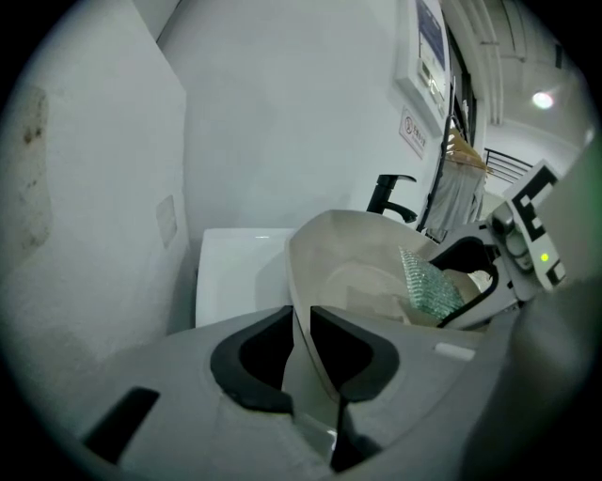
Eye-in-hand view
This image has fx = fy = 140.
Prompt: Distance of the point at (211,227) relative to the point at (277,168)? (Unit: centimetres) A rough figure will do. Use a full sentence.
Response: The 3D distance between the point at (277,168) and the point at (211,227) comes to 17 cm.

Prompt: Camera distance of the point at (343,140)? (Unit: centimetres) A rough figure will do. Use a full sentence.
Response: Along the camera's viewing axis, the point at (343,140) is 30 cm out.

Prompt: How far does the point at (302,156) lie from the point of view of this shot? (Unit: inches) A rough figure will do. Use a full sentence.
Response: The camera sees the point at (302,156) at a depth of 11 in.

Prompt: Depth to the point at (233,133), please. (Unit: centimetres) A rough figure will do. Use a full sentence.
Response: The point at (233,133) has a depth from the camera of 20 cm.

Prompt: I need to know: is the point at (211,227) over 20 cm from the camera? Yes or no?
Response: yes

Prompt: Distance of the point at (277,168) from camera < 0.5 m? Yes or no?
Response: yes

